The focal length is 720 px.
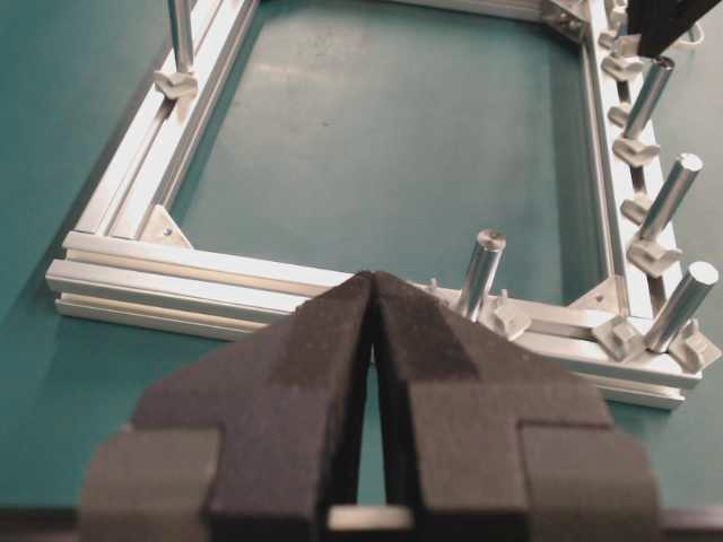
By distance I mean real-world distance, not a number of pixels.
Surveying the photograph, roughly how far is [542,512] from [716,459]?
310 millimetres

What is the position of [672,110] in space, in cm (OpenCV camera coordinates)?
(22.9, -11.1, 50.6)

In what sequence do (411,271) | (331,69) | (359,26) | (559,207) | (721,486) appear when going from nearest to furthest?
(721,486) → (411,271) → (559,207) → (331,69) → (359,26)

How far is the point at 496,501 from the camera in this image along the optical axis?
67 mm

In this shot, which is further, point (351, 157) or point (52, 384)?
point (351, 157)

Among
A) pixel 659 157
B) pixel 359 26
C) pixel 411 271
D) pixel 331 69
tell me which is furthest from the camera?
pixel 359 26

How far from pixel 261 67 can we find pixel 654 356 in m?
0.32

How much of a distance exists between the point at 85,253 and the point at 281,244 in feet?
0.34

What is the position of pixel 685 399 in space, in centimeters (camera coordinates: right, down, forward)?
(15.8, 6.2, 33.6)

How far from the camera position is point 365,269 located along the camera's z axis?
384 mm

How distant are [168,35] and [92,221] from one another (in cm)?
21.7

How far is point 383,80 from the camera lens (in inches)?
19.68

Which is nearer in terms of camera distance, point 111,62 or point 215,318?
point 215,318

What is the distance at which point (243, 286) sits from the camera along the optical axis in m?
0.35

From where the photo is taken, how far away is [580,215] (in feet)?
1.40

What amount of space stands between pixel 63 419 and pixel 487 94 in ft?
1.13

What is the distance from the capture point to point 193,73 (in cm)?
43.7

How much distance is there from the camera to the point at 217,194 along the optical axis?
41.5 cm

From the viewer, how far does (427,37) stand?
54.1 centimetres

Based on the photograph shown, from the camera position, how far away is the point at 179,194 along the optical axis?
16.25 inches

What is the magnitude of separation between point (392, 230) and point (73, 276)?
0.560 feet

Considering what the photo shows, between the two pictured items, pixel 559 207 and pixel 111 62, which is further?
pixel 111 62

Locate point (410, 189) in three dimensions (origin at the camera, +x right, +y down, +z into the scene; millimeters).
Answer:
(37, -47, 431)
